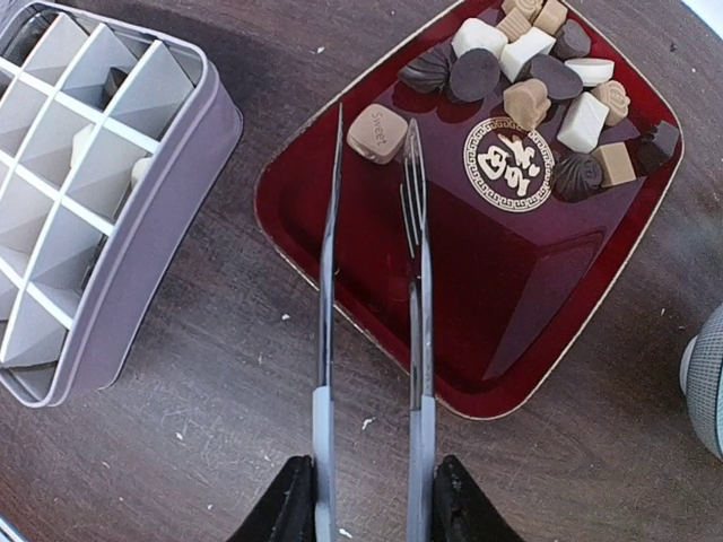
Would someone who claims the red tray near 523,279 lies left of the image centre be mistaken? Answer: yes
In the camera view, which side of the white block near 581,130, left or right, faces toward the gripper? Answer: left
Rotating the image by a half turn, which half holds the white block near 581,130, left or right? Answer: left
